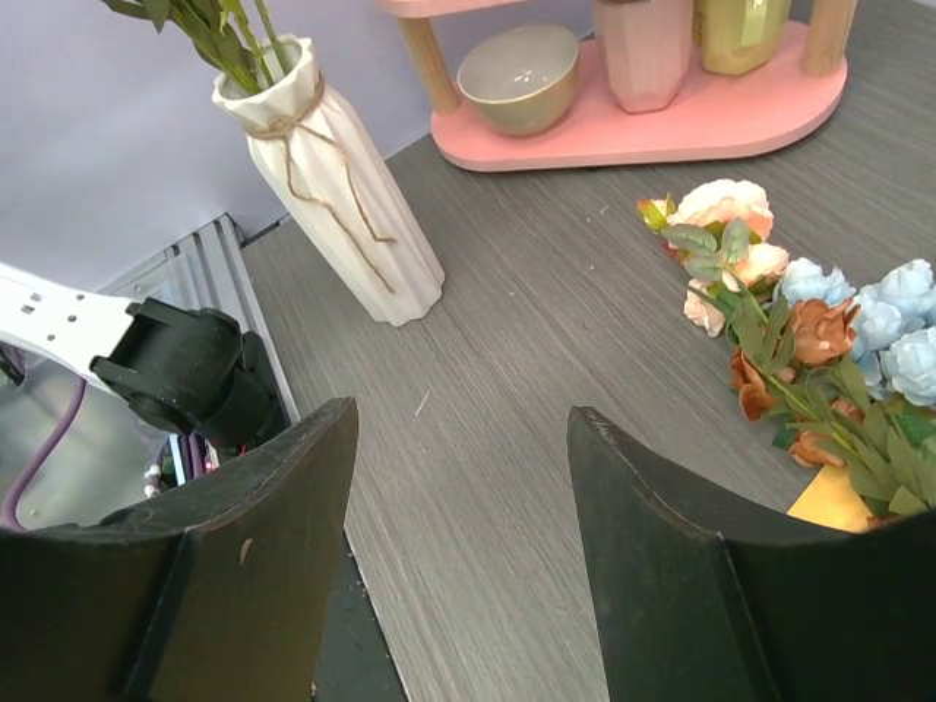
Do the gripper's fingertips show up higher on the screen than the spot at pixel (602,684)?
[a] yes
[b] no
[a]

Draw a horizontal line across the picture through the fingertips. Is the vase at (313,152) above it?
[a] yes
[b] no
[a]

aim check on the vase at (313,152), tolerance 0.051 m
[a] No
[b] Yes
[a]

